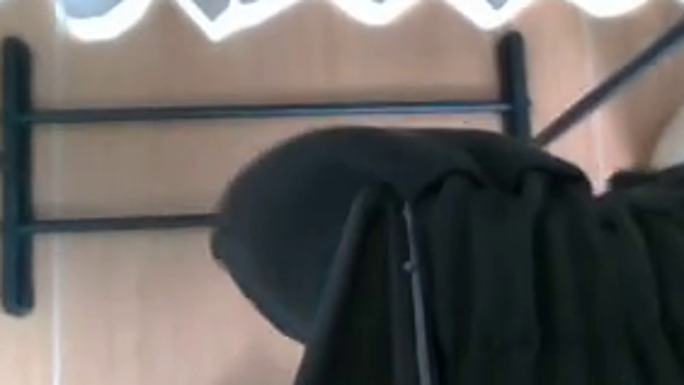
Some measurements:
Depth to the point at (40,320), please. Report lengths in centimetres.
It's 114.9 cm away.
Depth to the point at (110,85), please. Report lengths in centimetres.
It's 123.0 cm away.
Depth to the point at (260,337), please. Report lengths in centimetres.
It's 117.0 cm away.
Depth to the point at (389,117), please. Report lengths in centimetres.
It's 125.5 cm away.
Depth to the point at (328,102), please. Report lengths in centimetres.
It's 125.4 cm away.
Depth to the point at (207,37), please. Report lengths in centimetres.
It's 126.1 cm away.
